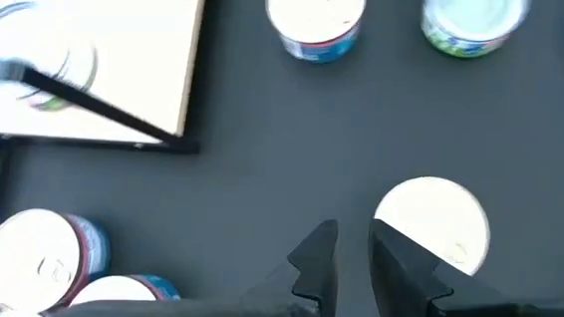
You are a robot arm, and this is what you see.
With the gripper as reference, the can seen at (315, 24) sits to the left.
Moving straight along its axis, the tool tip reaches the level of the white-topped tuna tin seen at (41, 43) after 0.180 m.
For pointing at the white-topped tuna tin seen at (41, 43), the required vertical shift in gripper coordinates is up.
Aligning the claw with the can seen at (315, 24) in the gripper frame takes 0.016 m to the left and 0.089 m up.
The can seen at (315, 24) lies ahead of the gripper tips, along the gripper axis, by 0.212 m.
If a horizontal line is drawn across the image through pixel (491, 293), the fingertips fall above it.
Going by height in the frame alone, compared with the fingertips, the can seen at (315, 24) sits higher.
